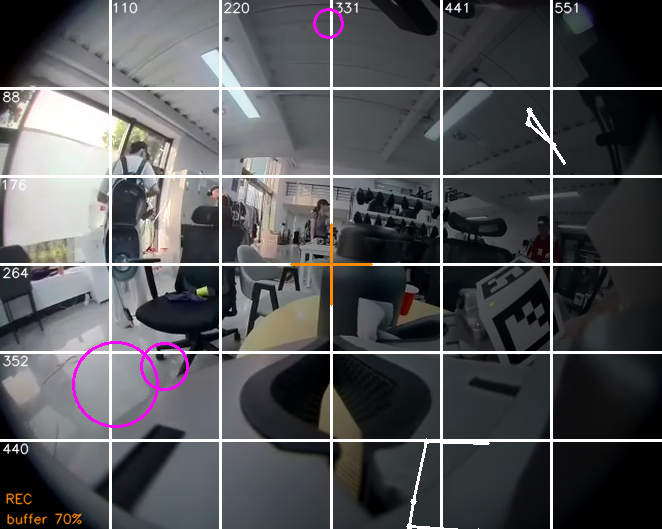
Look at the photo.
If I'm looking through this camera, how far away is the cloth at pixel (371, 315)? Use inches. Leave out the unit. 6.8
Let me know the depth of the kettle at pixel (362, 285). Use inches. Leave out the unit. 7.6
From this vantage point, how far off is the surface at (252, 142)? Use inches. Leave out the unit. 114.6
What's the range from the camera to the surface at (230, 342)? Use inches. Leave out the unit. 44.3
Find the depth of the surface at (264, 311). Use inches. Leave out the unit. 34.6
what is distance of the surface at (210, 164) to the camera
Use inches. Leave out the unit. 111.5
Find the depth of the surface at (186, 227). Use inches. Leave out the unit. 40.9
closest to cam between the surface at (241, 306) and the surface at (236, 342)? surface at (236, 342)
